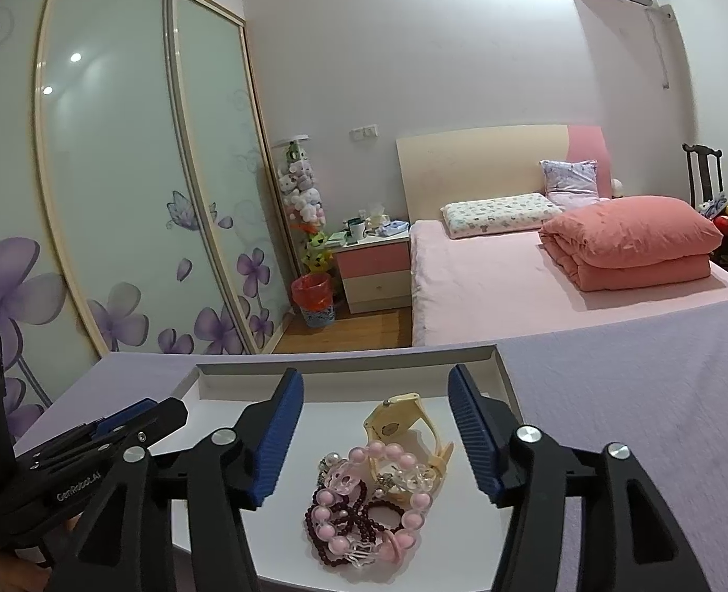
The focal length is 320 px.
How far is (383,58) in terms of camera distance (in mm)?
1692

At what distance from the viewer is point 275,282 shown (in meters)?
2.05

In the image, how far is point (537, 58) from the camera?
1.50 metres

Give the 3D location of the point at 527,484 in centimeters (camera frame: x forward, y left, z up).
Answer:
(6.0, -3.8, -4.5)

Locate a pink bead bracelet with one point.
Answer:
(372, 496)

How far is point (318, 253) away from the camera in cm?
207.0

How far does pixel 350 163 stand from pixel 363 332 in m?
1.10

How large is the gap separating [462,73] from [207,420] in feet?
7.31

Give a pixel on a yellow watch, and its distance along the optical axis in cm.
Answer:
[403,428], 22.5 cm

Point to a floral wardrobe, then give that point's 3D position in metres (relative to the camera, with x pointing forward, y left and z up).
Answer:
(116, 187), at (0.877, 0.915, 0.390)

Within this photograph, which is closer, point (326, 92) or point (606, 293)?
point (606, 293)

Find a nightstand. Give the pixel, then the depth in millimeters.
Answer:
(375, 271), 1934 millimeters

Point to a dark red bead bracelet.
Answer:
(341,527)

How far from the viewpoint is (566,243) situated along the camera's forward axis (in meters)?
1.05

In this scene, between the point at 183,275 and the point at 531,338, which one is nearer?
the point at 531,338

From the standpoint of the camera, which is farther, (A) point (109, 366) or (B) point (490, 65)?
(B) point (490, 65)

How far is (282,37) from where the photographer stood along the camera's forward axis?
168.4cm

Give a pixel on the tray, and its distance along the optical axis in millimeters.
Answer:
(346, 357), 303 millimeters

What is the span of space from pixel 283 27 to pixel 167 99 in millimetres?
1182

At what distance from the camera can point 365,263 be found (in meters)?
1.92

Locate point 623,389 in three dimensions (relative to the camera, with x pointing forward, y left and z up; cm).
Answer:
(20.6, -22.7, -8.4)

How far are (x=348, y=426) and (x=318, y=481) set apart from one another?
6.3cm

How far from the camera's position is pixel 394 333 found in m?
1.79
